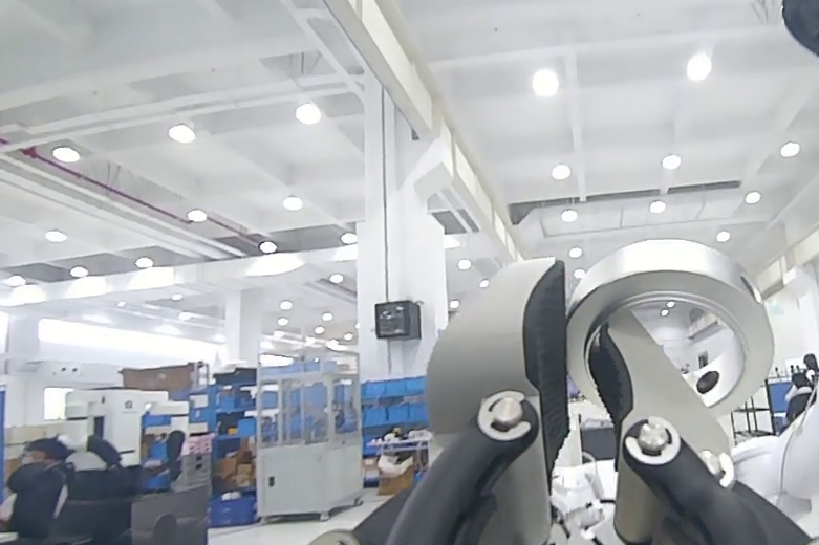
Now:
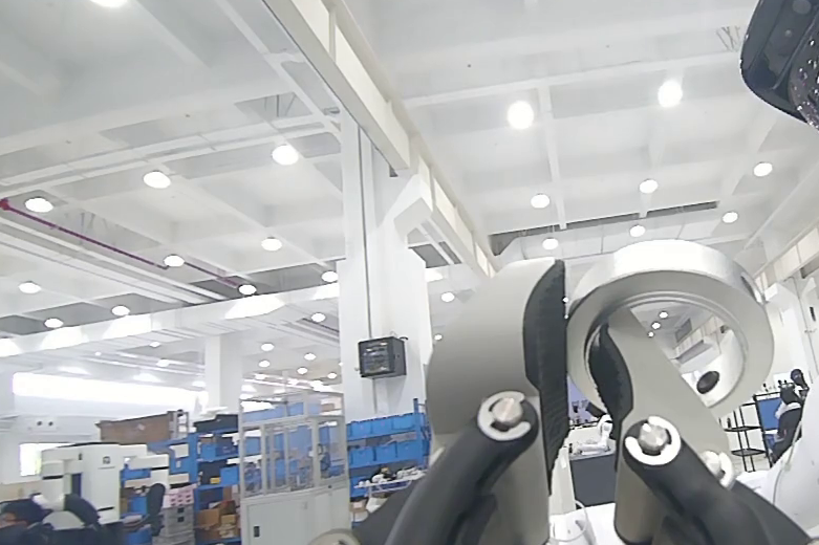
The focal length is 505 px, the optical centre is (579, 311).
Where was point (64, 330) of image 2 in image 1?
[89, 279]
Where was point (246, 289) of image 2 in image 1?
[267, 247]
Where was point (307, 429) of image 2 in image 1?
[323, 386]
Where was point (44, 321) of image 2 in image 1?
[70, 269]
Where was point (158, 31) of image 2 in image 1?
out of view
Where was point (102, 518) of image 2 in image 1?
[123, 460]
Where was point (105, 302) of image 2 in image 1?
[129, 253]
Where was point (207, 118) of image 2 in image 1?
[232, 73]
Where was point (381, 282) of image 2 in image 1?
[399, 246]
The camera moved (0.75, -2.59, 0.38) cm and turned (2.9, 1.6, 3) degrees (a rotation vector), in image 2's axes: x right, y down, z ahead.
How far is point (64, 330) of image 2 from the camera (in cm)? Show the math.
Match in image 1: (89, 279)
Lens distortion: too large to triangulate
Estimated depth ≈ 731.1 cm
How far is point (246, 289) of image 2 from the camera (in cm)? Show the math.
Match in image 1: (267, 247)
Lens distortion: too large to triangulate
Estimated depth ≈ 810.0 cm
